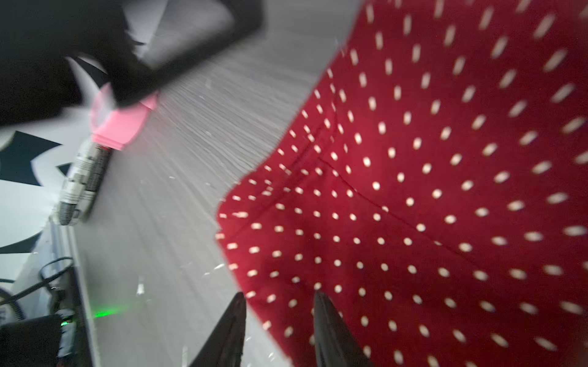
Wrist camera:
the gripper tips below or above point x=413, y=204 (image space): below
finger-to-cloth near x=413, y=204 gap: 0.09 m
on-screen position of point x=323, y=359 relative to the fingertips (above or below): below
